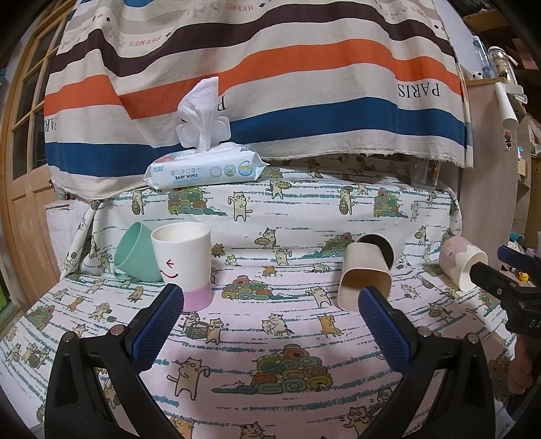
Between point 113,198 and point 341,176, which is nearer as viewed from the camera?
point 113,198

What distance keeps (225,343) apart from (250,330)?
3.6 cm

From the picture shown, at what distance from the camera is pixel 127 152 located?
31.8cm

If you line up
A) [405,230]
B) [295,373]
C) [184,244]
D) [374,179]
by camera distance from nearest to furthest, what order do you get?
[295,373] < [184,244] < [405,230] < [374,179]

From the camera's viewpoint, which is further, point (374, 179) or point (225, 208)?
point (374, 179)

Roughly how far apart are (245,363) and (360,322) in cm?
14.9

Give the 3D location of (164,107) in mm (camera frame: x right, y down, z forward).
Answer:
(-211, -237, 330)

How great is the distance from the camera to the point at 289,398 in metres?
0.133

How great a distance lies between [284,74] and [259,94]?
0.067 metres

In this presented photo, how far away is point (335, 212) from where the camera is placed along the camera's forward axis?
0.369 meters

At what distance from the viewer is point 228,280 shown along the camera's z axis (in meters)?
0.327

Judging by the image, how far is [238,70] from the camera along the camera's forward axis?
1.100ft

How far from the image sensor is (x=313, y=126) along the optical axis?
1.230 ft

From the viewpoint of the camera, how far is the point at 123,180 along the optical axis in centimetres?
32.7

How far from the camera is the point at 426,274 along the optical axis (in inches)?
12.47

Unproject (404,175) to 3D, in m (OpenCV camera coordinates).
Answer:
(0.403, -0.149, 0.511)

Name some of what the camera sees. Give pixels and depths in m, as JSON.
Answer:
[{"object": "beige cup", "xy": [365, 280], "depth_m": 0.275}]

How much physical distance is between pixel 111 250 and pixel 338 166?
0.576 m
